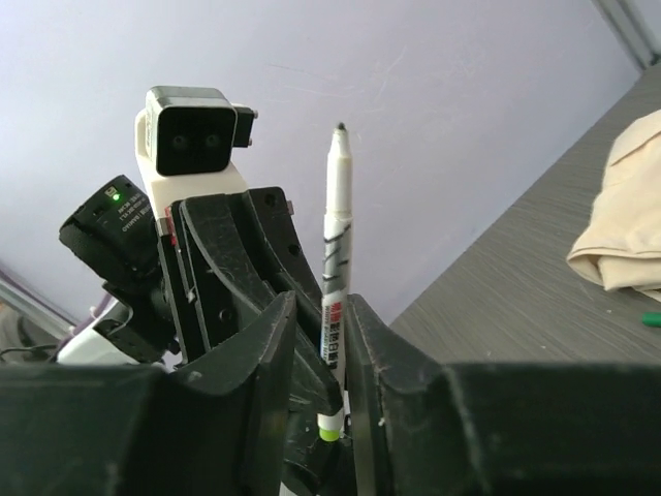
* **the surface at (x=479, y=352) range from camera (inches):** 19.9
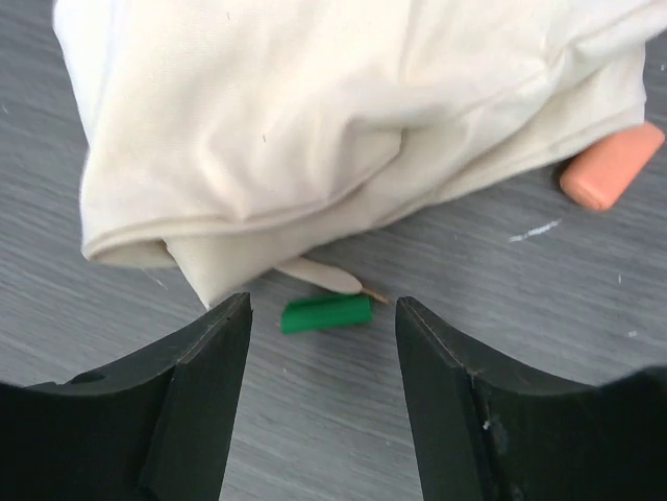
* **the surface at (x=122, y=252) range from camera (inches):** 6.5
